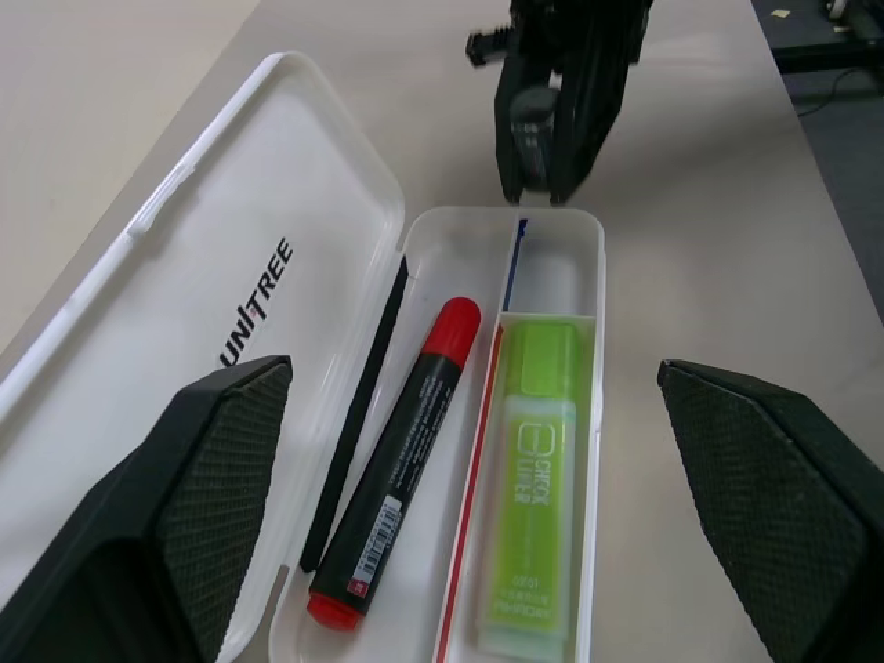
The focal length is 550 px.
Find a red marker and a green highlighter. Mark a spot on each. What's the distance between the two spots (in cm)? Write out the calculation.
Red marker: pixel (348, 576), depth: about 16.1 cm
Green highlighter: pixel (526, 593), depth: about 15.4 cm
Offset in the image plane: about 5.2 cm
Depth offset = 16.1 - 15.4 = 0.7 cm
Straight-line distance = sqrt(offset in the image plane^2 + depth offset^2) = sqrt(5.2^2 + 0.7^2) = 5.2 cm
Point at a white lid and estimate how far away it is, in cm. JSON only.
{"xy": [281, 183], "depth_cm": 19.4}
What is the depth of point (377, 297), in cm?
23.2
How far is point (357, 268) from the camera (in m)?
0.230
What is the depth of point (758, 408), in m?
0.072
